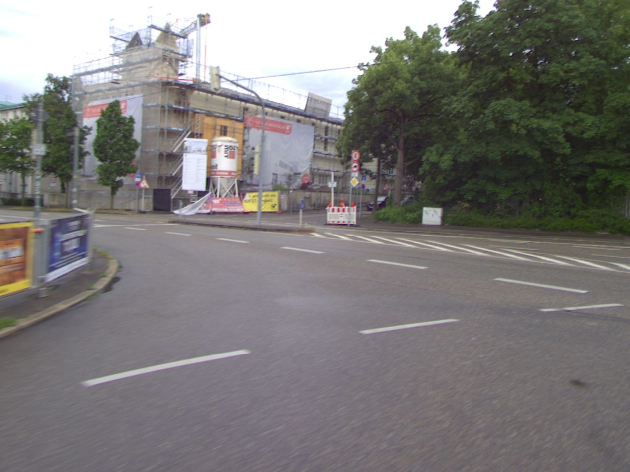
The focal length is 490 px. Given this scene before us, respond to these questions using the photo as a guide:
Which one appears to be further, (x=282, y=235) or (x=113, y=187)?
(x=113, y=187)

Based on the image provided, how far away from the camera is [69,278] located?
25.7 feet

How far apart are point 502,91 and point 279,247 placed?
64.3ft

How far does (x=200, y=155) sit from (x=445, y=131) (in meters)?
20.3

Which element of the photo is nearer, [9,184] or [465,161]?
[465,161]

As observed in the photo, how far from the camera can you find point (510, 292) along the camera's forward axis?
317 inches

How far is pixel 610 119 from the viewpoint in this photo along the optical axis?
24406 mm

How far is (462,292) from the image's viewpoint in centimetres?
804

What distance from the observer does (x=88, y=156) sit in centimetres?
4864

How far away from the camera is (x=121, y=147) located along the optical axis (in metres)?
39.3

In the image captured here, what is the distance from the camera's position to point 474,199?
1225 inches

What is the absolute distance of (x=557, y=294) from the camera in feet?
26.5

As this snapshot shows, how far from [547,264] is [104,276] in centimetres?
942

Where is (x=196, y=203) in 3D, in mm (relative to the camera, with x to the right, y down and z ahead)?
(-9789, -2571, 40045)

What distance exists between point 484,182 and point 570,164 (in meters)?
5.23

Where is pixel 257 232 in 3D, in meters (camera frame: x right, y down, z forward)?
(-2.15, -0.14, 18.36)

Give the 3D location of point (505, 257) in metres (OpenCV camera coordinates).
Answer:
(4.72, 0.49, 12.90)

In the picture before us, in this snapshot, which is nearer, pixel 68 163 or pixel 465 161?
pixel 465 161

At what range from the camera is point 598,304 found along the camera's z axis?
7.51 meters

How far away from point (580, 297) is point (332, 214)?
21.9 m

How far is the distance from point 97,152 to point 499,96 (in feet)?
100

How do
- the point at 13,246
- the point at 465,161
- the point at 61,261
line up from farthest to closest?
the point at 465,161
the point at 61,261
the point at 13,246

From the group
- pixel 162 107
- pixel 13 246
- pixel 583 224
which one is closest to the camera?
pixel 13 246
